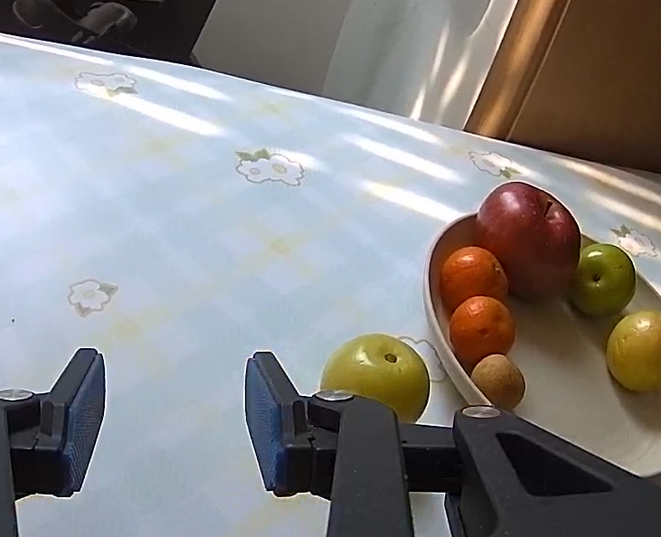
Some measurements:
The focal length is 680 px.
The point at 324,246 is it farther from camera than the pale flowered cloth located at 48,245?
yes

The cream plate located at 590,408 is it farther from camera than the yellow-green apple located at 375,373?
yes

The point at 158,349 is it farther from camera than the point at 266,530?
yes

